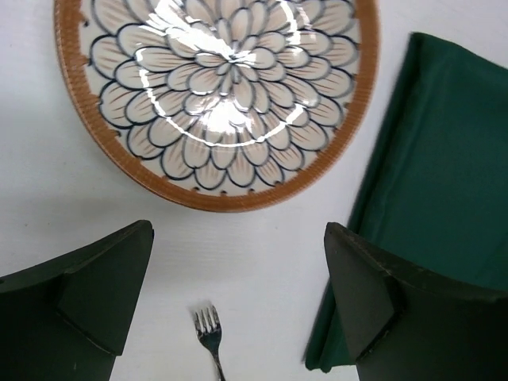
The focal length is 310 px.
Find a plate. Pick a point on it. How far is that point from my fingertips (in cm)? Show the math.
Where the fingertips would meet: pixel (236, 228), depth ≈ 14.9 cm
Plate: pixel (225, 103), depth ≈ 23.0 cm
Ahead = object depth - fingertip depth = 23.0 - 14.9 = 8.1 cm
Right of the fingertips ≈ -1.2 cm
Down from the fingertips ≈ -8.3 cm
Total distance = sqrt(ahead^2 + right^2 + down^2) = sqrt(8.1^2 + (-1.2)^2 + (-8.3)^2) = 11.7 cm
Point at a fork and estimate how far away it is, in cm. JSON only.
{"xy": [209, 329], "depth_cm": 29.3}
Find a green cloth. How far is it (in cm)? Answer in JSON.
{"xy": [431, 205], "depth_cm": 33.4}
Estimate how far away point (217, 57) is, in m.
0.216
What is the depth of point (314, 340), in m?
0.340
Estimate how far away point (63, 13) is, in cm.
16.0
